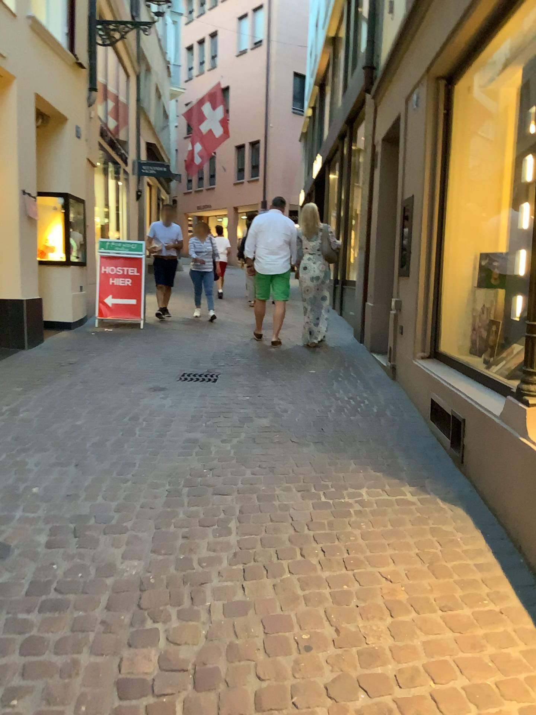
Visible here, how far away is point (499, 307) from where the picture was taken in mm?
4027

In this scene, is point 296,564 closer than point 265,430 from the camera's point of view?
Yes

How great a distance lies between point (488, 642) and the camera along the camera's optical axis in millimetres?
1920

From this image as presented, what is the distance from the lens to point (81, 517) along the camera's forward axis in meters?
2.73

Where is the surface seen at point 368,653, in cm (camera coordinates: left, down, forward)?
(-32, 95, 187)

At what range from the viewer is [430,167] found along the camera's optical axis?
4.49 meters

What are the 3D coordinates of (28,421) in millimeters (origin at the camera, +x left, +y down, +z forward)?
(1577, 475, 3936)

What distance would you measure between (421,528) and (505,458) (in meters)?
0.48

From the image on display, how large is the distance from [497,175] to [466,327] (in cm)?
113

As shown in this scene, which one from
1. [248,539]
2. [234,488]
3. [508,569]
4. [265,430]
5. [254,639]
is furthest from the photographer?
[265,430]

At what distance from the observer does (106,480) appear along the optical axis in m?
3.13

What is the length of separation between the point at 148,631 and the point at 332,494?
1.28m

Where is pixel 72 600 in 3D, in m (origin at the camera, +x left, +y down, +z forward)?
(0.69, 0.89, 2.12)

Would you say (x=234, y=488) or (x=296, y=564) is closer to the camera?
(x=296, y=564)

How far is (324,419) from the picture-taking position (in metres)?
4.25

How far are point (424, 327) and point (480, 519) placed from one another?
7.02 feet

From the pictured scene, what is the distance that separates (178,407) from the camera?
447cm

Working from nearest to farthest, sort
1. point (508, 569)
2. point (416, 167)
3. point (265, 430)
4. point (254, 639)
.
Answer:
point (254, 639), point (508, 569), point (265, 430), point (416, 167)

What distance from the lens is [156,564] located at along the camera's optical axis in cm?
237

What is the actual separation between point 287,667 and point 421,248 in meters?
3.42

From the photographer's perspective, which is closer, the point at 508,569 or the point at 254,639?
the point at 254,639

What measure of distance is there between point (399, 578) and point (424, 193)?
3140 mm

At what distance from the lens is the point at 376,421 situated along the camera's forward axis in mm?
4184
